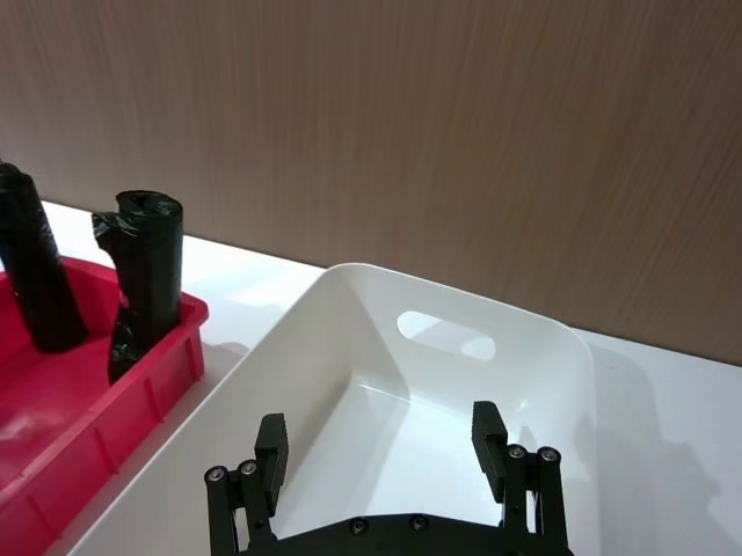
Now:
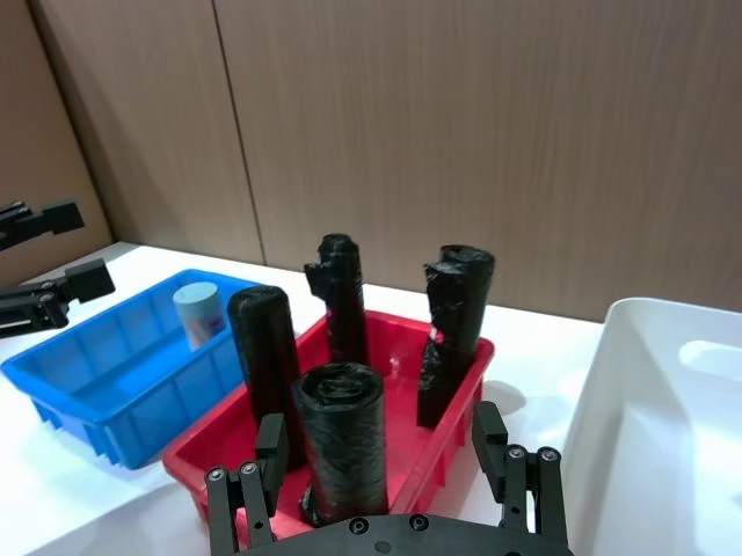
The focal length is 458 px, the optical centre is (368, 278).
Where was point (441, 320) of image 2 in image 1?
[123, 281]
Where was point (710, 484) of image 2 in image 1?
[403, 455]
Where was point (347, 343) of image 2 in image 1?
[38, 303]
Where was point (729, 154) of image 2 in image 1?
[482, 113]
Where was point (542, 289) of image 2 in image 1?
[315, 241]
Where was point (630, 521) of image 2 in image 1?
[311, 500]
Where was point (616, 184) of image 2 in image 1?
[380, 134]
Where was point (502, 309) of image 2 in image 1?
[277, 261]
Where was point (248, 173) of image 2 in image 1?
out of view
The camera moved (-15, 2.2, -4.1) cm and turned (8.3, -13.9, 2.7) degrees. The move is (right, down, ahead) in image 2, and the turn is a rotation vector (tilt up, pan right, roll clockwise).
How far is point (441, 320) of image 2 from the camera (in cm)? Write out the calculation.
In image 1: (123, 281)
Lens distortion: small
Without the rotation = (123, 281) rotated by (-8.3, 13.9, -2.7) degrees = (252, 353)
Disparity in x = 252 − 441 = -189 px
Pixels from centre = 252 − 368 = -116 px
Depth = (focal length × move right − pixels from centre × move ahead) ÷ disparity = (458 × (-15) − (-116) × (-4.1)) ÷ (-189) = (-6870 − 475.6) ÷ (-189) = -7345.6 ÷ (-189) = 38.9 cm
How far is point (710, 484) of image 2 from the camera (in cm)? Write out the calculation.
In image 1: (403, 455)
Lens distortion: small
Without the rotation = (403, 455) rotated by (-8.3, 13.9, -2.7) degrees = (538, 544)
Disparity in x = 538 − 710 = -172 px
Pixels from centre = 538 − 368 = 170 px
Depth = (focal length × move right − pixels from centre × move ahead) ÷ disparity = (458 × (-15) − 170 × (-4.1)) ÷ (-172) = (-6870 − (-697)) ÷ (-172) = -6173 ÷ (-172) = 35.9 cm
